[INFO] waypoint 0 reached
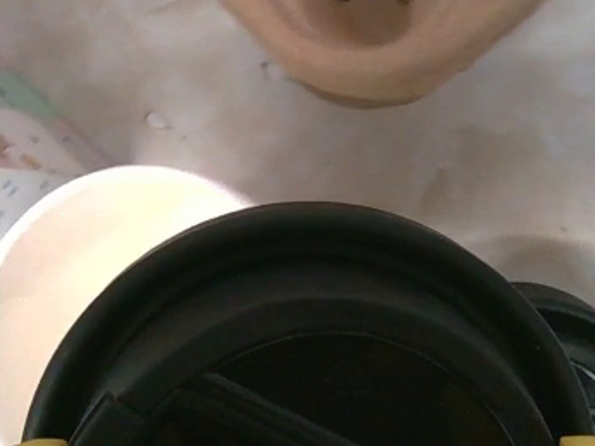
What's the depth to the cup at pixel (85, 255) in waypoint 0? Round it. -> approximately 7 inches
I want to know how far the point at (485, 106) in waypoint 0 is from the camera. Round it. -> approximately 10 inches
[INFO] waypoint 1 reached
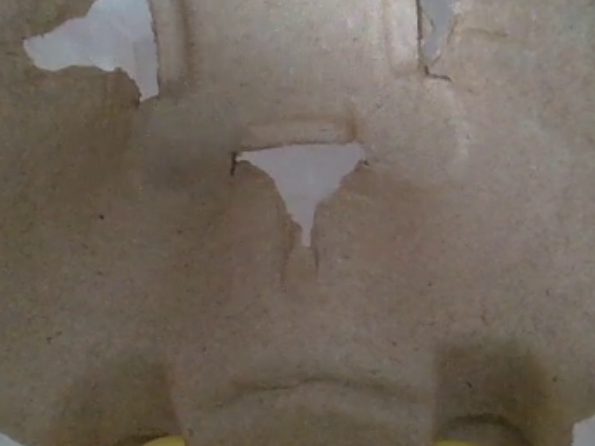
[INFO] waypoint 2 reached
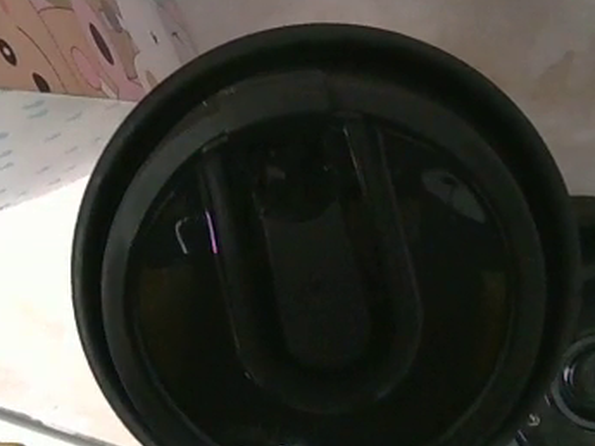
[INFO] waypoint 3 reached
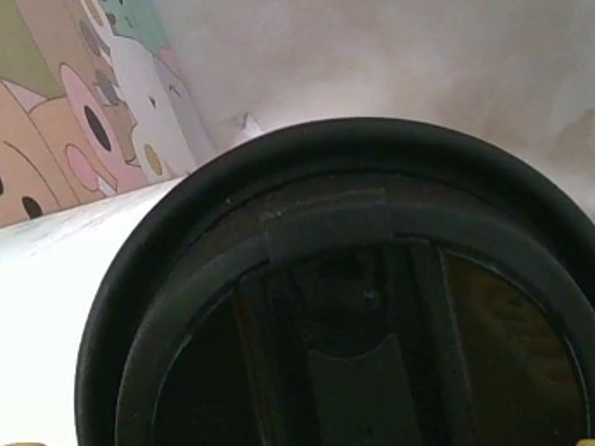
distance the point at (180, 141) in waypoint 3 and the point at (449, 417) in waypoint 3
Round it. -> approximately 4 inches
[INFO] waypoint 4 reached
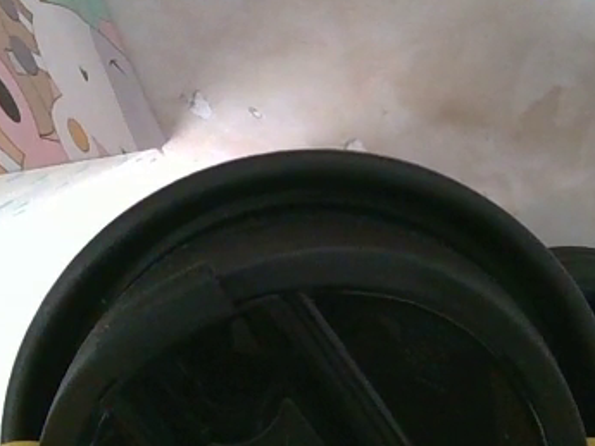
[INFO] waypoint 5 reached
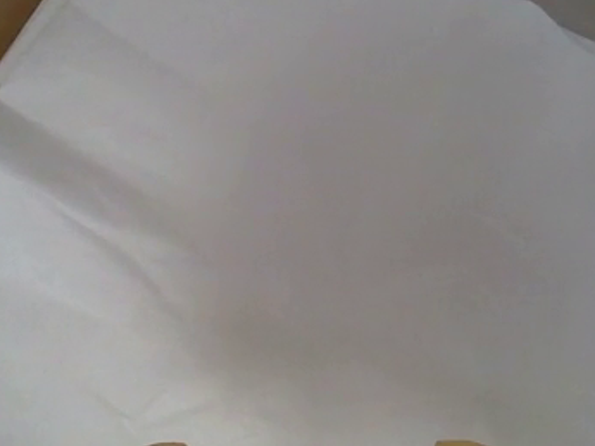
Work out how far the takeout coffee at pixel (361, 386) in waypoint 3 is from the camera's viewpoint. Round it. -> approximately 4 inches
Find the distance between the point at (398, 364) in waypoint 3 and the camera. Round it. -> approximately 4 inches
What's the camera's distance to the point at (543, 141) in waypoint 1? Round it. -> approximately 4 inches
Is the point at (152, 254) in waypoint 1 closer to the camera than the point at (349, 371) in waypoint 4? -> no
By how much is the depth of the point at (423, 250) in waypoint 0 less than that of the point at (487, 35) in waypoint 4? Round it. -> 4 inches
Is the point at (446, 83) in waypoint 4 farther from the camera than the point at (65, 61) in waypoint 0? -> no
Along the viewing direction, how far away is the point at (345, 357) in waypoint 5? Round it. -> approximately 6 inches
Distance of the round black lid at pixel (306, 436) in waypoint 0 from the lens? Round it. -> approximately 3 inches
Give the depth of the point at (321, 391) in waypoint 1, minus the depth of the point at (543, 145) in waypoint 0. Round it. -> -6 inches
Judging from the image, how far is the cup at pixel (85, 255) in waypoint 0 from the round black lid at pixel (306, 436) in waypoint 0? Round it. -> approximately 4 inches
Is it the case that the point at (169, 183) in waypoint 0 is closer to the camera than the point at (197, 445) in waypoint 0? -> no
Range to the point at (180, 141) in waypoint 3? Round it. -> approximately 7 inches
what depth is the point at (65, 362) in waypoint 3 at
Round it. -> approximately 9 inches
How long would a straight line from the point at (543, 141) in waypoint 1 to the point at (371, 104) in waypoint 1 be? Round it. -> approximately 1 inch
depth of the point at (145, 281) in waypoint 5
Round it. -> approximately 6 inches
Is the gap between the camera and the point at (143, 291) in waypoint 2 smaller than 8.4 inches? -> yes
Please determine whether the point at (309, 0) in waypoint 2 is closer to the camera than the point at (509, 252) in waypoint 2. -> no
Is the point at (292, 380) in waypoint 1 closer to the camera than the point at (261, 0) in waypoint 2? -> yes
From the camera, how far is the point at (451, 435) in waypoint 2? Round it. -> approximately 4 inches
